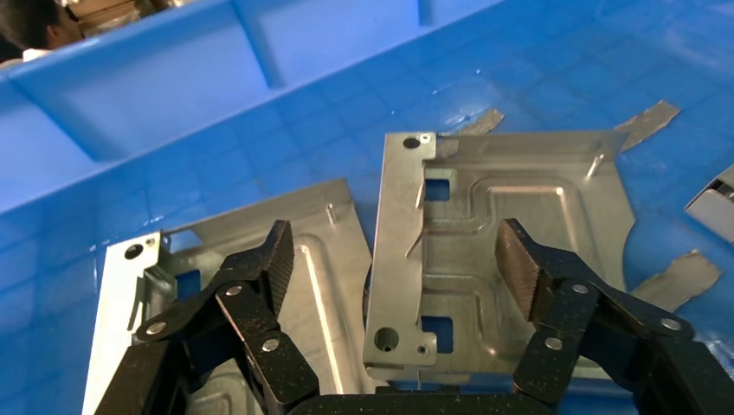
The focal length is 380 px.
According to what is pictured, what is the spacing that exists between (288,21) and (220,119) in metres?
0.10

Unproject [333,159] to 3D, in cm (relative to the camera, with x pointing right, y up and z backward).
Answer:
(-2.4, 3.6, -26.1)

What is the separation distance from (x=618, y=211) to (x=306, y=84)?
0.24 m

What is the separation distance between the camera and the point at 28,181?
10.84 inches

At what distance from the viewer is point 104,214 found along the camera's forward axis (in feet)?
0.87

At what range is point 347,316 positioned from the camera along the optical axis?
191 mm

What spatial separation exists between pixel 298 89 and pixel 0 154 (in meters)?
0.21

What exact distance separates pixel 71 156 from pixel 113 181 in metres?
0.03

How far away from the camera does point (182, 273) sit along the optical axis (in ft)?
0.70

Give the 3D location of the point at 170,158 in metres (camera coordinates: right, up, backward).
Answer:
(-0.152, 0.041, -0.290)

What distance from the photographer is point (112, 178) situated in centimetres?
28.7

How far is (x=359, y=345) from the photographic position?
18.2 cm

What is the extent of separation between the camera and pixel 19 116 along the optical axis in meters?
0.24

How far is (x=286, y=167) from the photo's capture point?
26.4 centimetres

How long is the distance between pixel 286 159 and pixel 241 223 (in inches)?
2.57

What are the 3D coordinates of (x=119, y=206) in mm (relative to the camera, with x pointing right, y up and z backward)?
(-179, 4, -269)

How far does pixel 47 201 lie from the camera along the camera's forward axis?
11.13 inches
